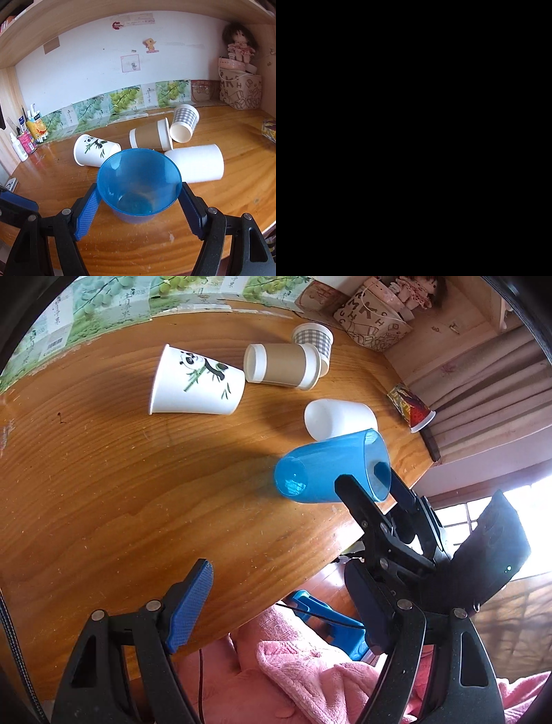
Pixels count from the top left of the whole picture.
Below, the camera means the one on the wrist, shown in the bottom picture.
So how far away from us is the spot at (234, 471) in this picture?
The spot at (234, 471) lies at roughly 21.2 cm from the camera.

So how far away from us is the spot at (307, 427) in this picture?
The spot at (307, 427) lies at roughly 25.9 cm from the camera.

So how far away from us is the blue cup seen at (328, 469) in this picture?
The blue cup seen at (328, 469) lies at roughly 16.4 cm from the camera.

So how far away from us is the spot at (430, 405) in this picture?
The spot at (430, 405) lies at roughly 52.3 cm from the camera.

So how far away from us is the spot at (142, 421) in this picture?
The spot at (142, 421) lies at roughly 17.5 cm from the camera.

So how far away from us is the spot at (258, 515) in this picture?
The spot at (258, 515) lies at roughly 21.5 cm from the camera.

